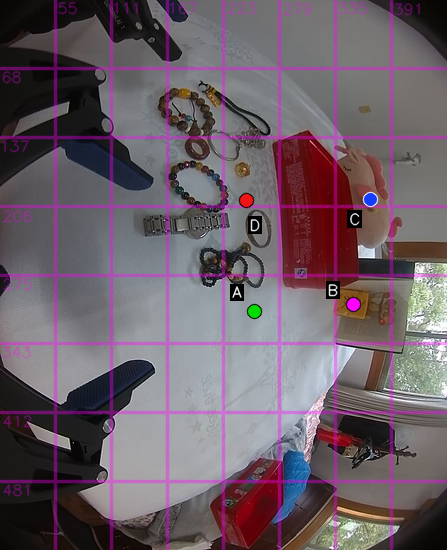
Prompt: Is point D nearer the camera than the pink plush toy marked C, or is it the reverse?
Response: point D

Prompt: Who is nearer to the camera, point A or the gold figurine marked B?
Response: point A

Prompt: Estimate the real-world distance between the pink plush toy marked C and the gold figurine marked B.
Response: 27.6 cm

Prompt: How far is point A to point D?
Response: 14.0 cm

